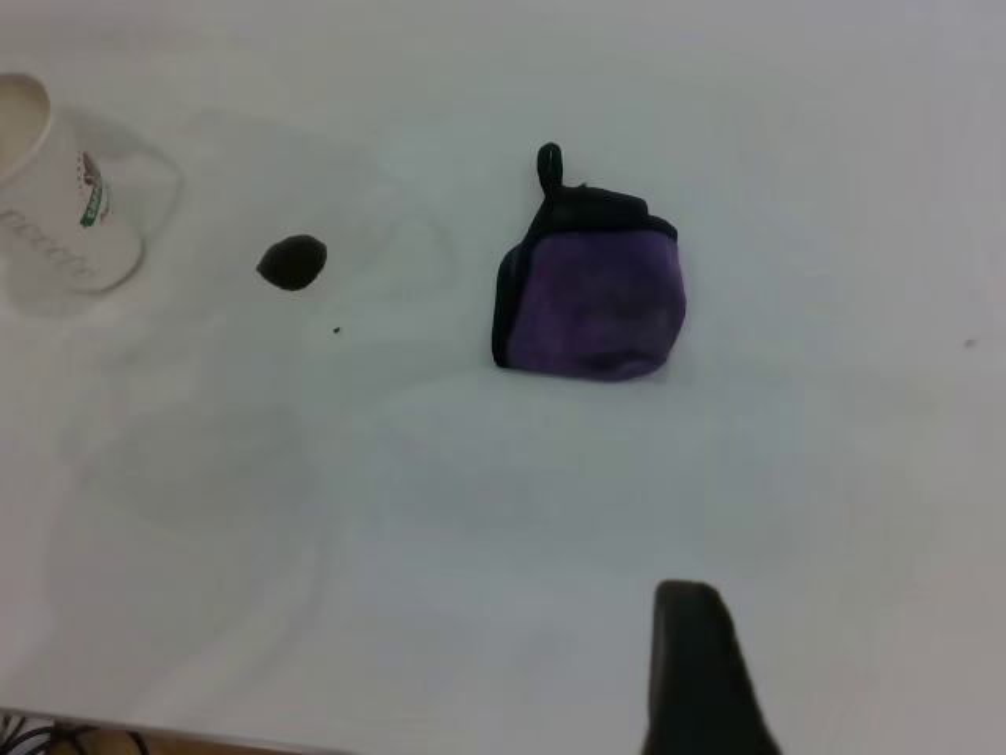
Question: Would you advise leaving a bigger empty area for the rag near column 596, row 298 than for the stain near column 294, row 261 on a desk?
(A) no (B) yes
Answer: (B)

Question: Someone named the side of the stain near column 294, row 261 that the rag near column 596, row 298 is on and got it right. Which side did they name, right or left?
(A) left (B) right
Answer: (B)

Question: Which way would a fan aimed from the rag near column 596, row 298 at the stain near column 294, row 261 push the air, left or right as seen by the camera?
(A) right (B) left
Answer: (B)

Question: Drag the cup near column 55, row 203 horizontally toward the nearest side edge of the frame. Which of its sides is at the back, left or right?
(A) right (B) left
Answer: (A)

